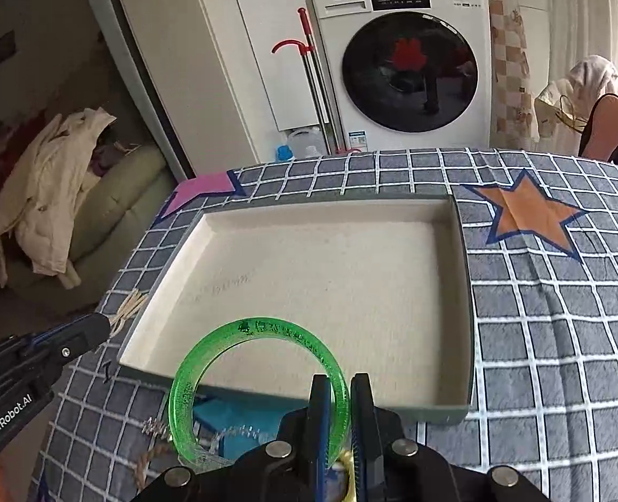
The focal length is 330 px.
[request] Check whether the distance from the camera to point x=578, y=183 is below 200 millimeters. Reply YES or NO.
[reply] NO.
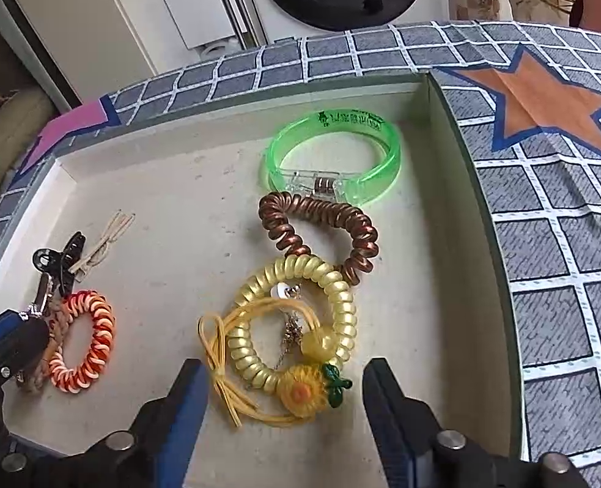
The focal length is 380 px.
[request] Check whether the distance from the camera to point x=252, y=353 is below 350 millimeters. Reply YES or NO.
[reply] YES.
